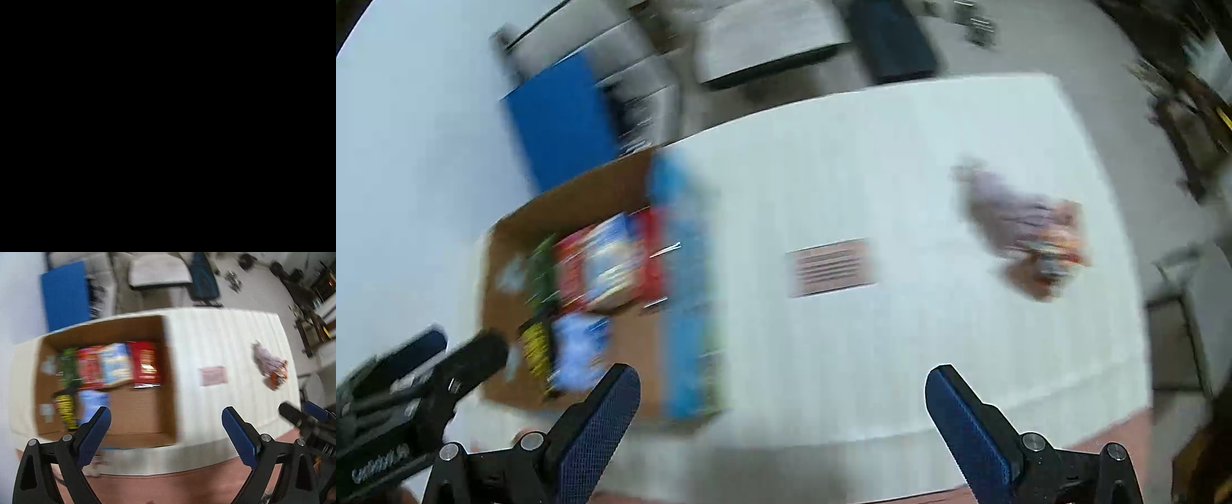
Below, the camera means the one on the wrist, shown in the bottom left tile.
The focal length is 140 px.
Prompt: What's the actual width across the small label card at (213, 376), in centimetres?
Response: I'd say 4.8 centimetres.

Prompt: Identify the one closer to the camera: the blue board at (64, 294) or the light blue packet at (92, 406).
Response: The light blue packet is closer.

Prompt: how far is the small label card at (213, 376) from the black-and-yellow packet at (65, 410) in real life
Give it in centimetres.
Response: That's roughly 39.1 centimetres.

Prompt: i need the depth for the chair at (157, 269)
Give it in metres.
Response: The depth is 0.827 metres.

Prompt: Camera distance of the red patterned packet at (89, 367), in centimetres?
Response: Estimated at 31.3 centimetres.

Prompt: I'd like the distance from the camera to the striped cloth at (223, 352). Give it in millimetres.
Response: 376 millimetres or so.

